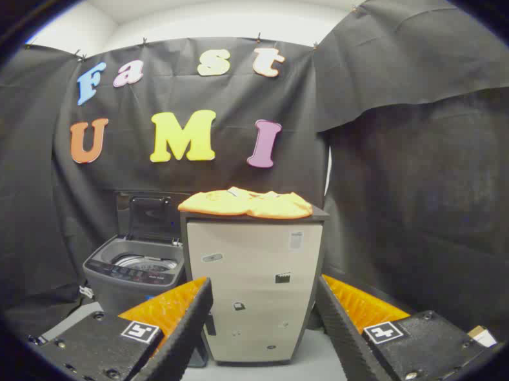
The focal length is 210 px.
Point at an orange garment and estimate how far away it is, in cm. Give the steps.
Pixel: (232, 201)
Edge pixels: (188, 198), (311, 207)
Size in pixels = √((311 - 188)² + (207 - 198)²) = 123 px
Real size ≈ 33.5 cm
Distance from the camera = focal length × real size / size in pixels = 210 × 33.5 / 123 = 57.2 cm
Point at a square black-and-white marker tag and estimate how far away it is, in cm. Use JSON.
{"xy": [140, 330], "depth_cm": 6.1}
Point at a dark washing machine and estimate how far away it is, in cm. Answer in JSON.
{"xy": [146, 264], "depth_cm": 69.8}
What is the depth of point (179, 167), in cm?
102.1
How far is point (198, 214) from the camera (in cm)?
46.7
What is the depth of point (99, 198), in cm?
94.2
